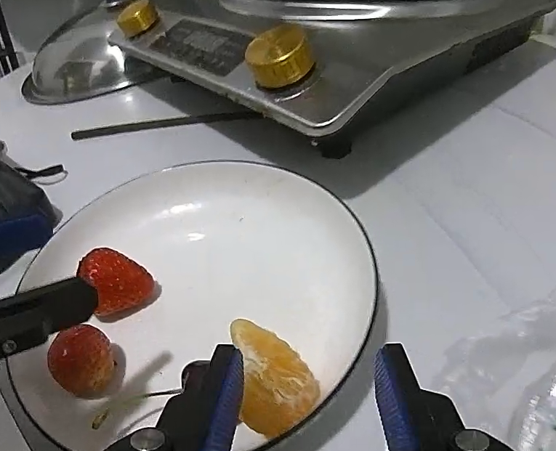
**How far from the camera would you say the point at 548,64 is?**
Its depth is about 16 inches.

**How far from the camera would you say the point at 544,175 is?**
Its depth is about 11 inches.

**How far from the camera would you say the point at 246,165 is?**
Its depth is about 10 inches.

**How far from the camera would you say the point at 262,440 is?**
Its depth is about 6 inches.

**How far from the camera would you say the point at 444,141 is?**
Its depth is about 12 inches.

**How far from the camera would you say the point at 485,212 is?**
Its depth is about 10 inches.

